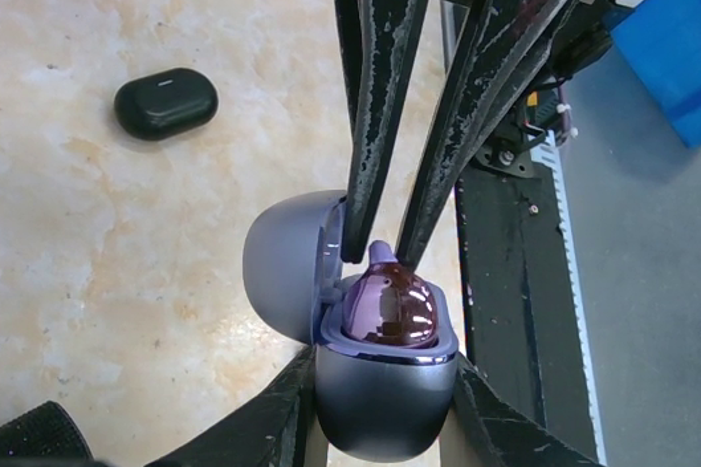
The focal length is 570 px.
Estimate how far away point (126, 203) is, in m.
0.341
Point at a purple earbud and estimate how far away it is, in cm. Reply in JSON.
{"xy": [390, 313], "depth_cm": 10.6}
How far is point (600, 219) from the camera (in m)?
0.574
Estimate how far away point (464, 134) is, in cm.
11.0
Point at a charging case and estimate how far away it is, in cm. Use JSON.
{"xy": [382, 384], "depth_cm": 10.0}
